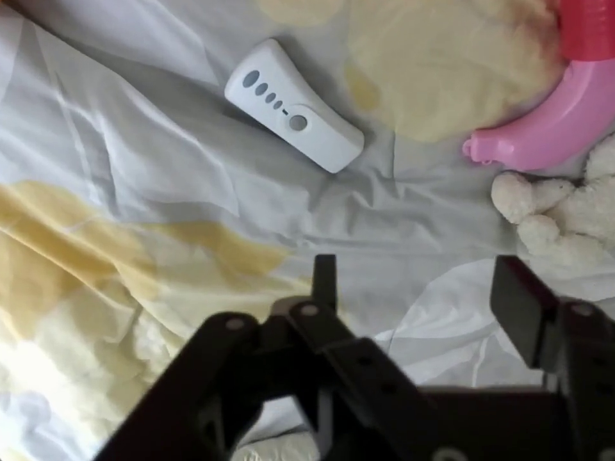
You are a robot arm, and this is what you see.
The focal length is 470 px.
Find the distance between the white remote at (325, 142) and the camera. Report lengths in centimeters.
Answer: 42 centimeters
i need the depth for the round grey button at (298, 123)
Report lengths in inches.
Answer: 16 inches
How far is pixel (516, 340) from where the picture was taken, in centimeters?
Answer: 15 centimeters
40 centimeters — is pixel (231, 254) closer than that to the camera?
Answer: No
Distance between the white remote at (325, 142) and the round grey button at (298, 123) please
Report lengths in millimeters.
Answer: 31 millimeters
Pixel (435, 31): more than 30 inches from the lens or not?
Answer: No
